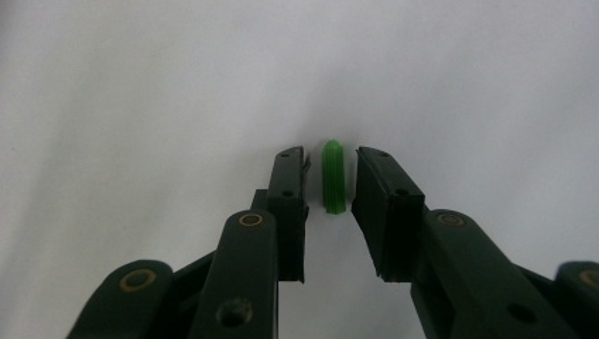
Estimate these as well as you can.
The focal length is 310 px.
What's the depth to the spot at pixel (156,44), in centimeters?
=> 10.1 centimeters
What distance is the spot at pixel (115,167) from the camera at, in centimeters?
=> 10.9 centimeters
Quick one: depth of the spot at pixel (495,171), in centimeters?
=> 11.7 centimeters
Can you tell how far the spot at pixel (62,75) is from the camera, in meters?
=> 0.101 meters
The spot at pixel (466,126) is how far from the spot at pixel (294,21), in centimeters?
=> 7.2 centimeters
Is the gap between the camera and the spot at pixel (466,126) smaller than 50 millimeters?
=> No
